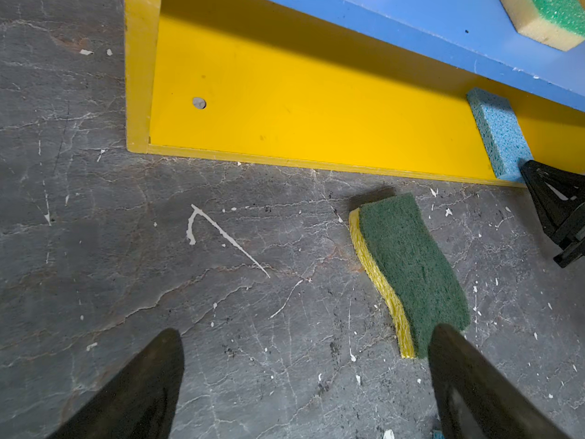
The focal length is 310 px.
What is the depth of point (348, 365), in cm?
21.6
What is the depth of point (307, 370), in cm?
20.2
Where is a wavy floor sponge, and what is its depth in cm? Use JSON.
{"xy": [408, 269], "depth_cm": 24.4}
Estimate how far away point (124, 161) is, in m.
0.202
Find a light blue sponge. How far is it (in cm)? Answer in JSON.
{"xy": [507, 147], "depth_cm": 38.4}
